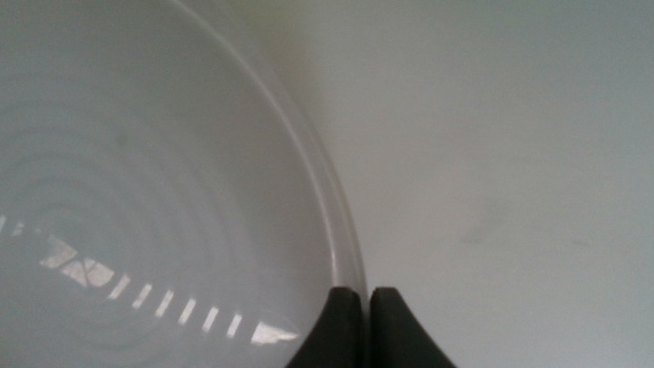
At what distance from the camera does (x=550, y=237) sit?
0.174m

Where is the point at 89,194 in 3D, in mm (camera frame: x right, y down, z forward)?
(-69, 3, 152)

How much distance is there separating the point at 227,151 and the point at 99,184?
3.9 cm

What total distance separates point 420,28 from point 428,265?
0.263 ft

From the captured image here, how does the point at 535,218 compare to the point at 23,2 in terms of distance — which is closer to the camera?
the point at 23,2

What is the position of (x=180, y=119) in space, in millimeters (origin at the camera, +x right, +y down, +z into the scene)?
(-41, -18, 146)

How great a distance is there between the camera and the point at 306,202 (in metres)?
0.151

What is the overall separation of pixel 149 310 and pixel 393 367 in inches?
3.75

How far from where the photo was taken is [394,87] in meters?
0.171

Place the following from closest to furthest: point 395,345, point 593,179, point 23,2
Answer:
point 395,345
point 23,2
point 593,179

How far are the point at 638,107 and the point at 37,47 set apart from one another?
0.592 feet

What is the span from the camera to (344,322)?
0.097m

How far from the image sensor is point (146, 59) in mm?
145

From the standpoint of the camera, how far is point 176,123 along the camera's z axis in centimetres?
14.6

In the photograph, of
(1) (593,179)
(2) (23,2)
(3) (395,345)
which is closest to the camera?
(3) (395,345)

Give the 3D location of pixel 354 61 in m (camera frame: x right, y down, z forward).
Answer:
(0.009, -0.040, 0.171)

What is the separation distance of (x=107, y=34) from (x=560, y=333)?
0.575ft

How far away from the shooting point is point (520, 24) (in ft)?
0.530

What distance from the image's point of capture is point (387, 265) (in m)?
0.185

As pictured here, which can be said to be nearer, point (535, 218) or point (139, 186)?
point (139, 186)

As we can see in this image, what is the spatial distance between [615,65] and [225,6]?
12.5cm

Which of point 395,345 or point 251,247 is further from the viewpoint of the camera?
point 251,247

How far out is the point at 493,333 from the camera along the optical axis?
18.6 cm
